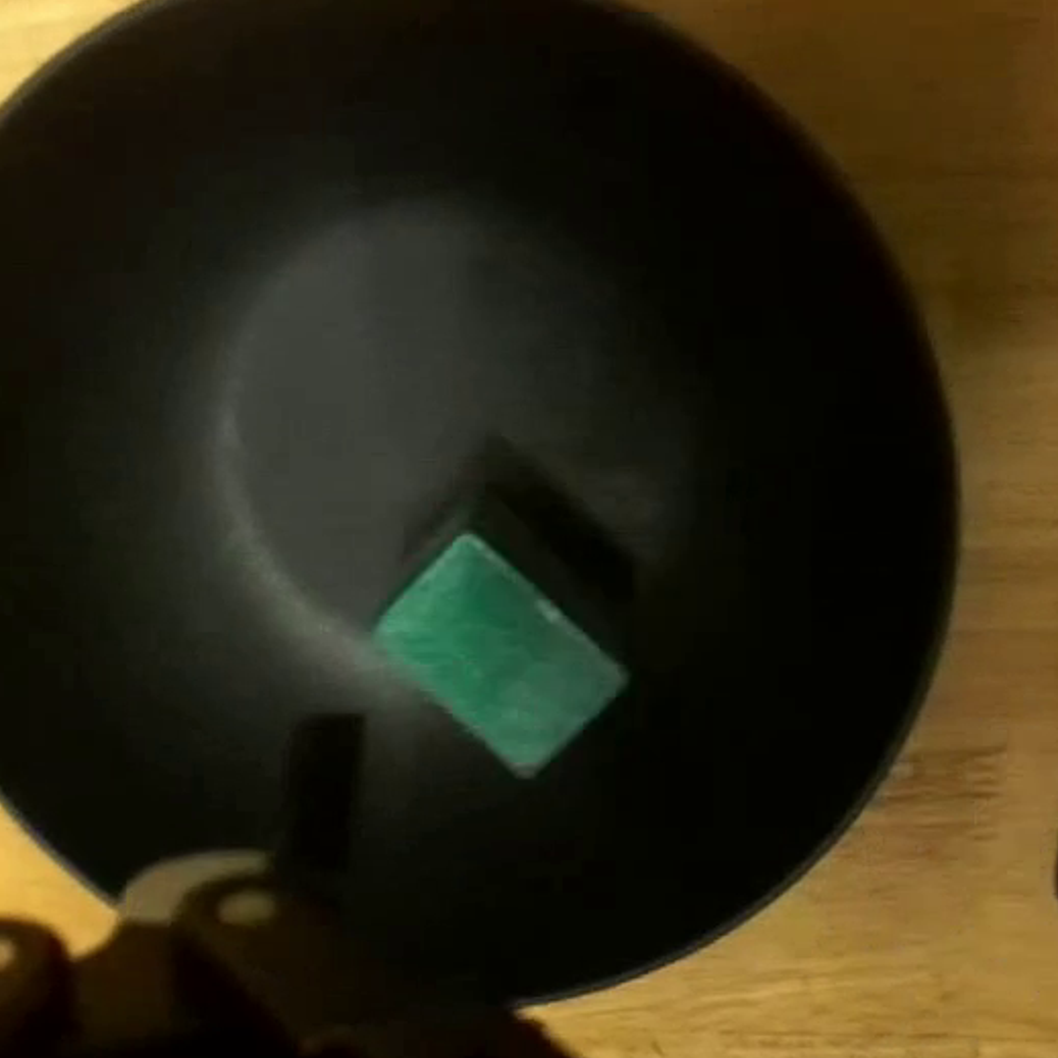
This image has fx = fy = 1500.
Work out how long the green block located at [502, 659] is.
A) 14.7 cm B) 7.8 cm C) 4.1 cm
C)
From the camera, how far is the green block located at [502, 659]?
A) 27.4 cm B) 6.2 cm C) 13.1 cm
A)
